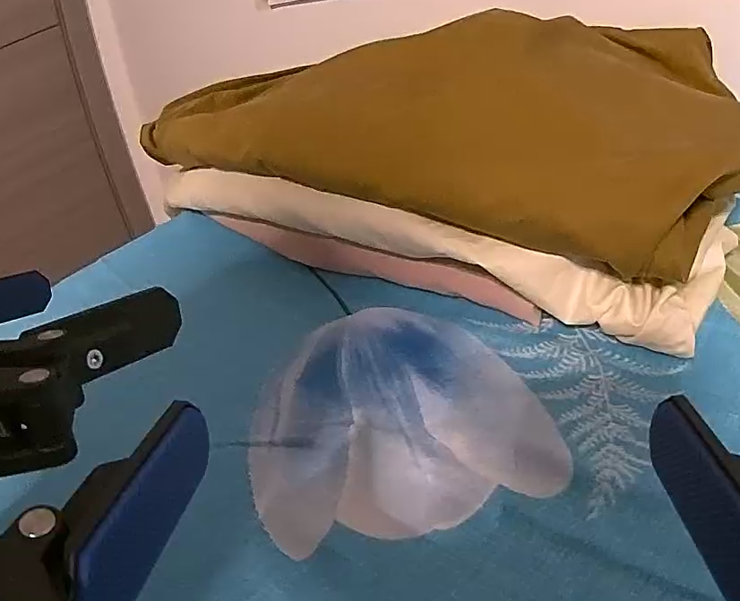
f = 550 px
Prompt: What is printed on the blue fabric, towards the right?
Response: There is a pale, feathery fern-like leaf printed there.

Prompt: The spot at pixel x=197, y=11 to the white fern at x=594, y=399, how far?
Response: around 92.6 cm

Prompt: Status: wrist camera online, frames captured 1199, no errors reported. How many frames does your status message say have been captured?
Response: The status message says 1199 frames have been captured.

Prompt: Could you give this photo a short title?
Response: Folded fabrics on a blue floral cover

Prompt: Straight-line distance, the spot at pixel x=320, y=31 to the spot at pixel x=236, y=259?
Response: around 42.0 cm

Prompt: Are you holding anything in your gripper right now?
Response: No, the gripper's jaws are open with nothing between them.

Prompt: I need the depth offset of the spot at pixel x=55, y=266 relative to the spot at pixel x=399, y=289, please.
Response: around 105.2 cm

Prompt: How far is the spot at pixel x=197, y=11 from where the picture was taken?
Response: around 84.8 cm

